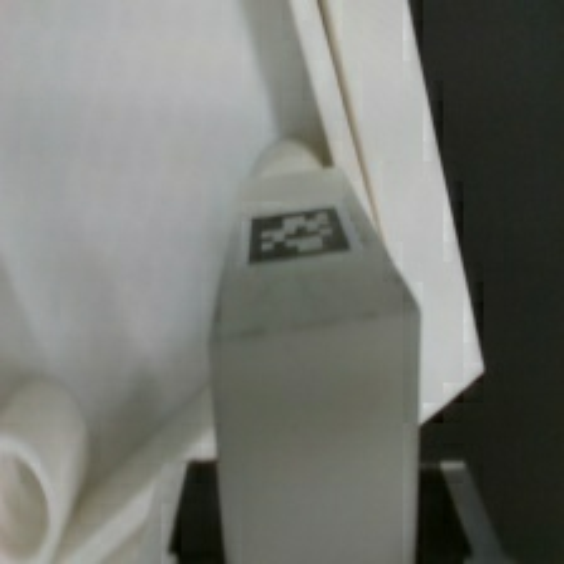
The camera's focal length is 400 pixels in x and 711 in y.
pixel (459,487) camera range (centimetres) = 8
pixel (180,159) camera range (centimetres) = 15
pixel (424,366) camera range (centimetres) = 13
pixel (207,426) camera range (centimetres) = 15
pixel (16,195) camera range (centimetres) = 15
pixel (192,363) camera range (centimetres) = 16
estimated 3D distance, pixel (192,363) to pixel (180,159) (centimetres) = 5
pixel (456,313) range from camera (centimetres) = 13
